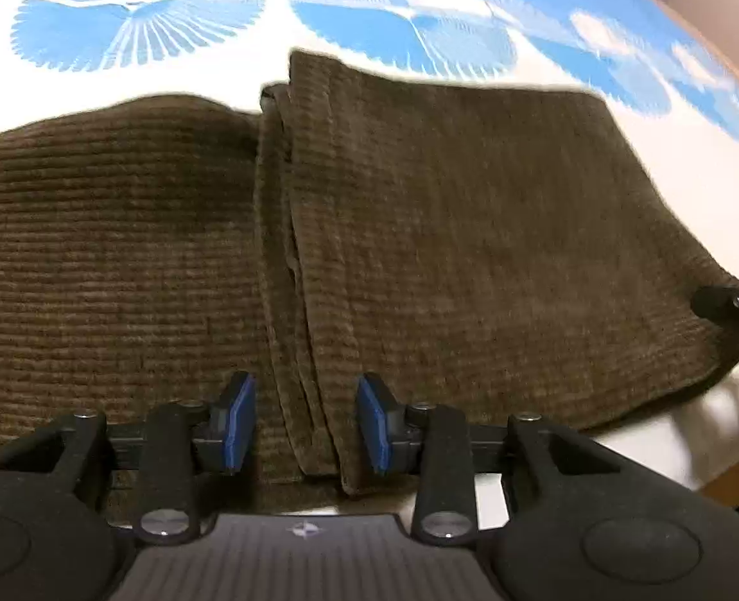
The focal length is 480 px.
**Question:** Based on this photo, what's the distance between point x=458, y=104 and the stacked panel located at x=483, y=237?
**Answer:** 95 mm

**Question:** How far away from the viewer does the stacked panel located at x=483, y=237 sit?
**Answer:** 237 mm

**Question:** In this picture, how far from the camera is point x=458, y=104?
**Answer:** 272 mm

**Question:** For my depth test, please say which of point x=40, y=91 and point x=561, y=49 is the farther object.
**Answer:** Point x=561, y=49

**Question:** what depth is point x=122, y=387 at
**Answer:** 174 mm

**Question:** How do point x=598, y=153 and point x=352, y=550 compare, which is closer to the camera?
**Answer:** Point x=352, y=550

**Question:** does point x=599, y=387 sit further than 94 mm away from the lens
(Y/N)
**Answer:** Y

